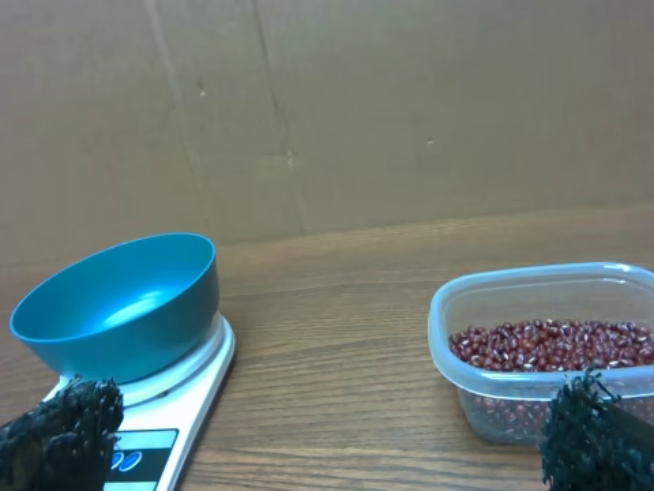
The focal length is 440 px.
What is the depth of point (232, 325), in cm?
46.9
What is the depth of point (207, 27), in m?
0.55
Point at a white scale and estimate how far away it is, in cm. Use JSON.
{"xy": [168, 397], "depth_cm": 34.8}
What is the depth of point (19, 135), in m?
0.66
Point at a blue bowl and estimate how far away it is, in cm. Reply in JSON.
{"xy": [76, 313], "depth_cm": 41.3}
